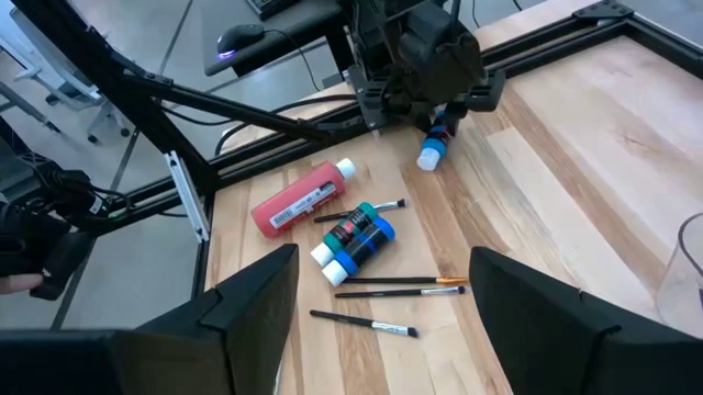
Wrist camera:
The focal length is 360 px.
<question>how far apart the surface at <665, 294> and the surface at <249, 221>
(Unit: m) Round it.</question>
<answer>About 0.51 metres</answer>
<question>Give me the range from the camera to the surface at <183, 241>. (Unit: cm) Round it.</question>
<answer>About 189 centimetres</answer>
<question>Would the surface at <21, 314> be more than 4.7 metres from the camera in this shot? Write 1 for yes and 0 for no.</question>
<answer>0</answer>
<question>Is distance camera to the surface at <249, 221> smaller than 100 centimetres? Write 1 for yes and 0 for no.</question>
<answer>1</answer>
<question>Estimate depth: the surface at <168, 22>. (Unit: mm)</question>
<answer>About 3807 millimetres</answer>
